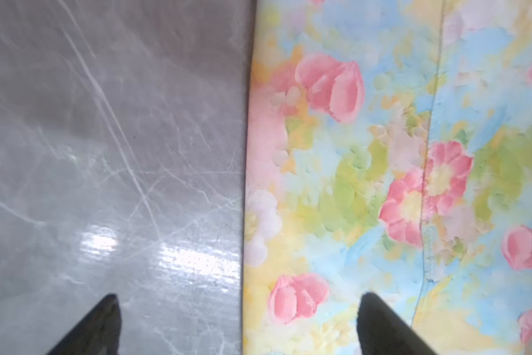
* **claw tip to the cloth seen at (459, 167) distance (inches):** 6
